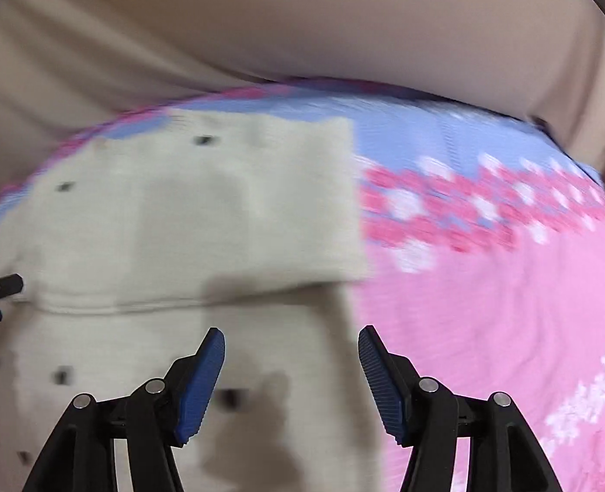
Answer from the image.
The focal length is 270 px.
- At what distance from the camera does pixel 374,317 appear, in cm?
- 19.0 centimetres
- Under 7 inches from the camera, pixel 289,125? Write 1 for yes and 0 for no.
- 0
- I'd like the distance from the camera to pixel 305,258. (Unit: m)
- 0.202 metres
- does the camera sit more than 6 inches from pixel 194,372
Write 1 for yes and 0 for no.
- 0
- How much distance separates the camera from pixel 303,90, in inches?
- 15.2 inches
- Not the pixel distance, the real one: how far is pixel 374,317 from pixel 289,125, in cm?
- 22.6 centimetres
